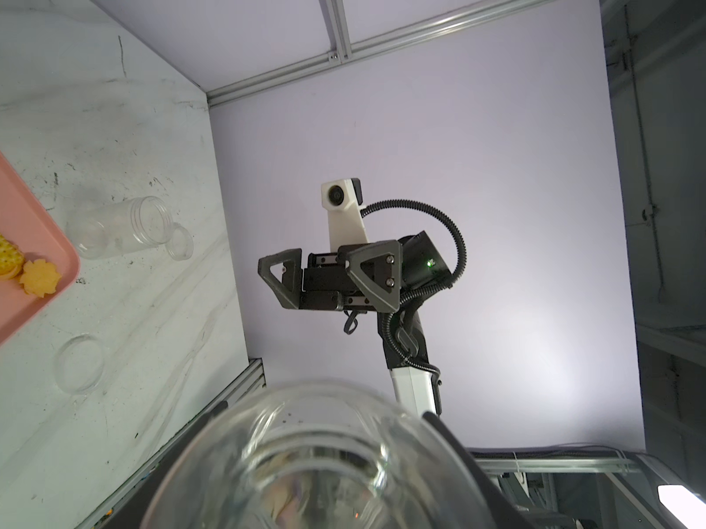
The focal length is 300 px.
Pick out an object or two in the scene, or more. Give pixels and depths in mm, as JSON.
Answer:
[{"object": "jar", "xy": [317, 458], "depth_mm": 77}]

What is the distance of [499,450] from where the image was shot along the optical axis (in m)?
0.820

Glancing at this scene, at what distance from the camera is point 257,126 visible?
81.9 cm

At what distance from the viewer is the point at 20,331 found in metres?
0.298

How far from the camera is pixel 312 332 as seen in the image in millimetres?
850

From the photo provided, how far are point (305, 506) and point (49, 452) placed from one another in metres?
0.448

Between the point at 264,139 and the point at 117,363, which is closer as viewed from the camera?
the point at 117,363

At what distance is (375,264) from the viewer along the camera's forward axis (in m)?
0.301

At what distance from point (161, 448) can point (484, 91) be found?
97.6 cm

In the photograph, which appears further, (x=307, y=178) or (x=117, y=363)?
(x=307, y=178)

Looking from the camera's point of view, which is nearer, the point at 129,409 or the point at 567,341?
the point at 129,409

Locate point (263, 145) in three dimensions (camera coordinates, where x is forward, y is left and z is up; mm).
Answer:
(821, 260, 320)

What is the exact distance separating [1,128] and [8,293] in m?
0.182

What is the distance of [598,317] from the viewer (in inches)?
29.79

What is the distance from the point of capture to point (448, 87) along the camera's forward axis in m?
0.761

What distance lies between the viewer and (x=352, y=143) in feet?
2.618

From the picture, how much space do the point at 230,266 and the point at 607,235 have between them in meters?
0.907

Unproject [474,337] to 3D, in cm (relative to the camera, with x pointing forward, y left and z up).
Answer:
(80.5, -30.5, -17.6)
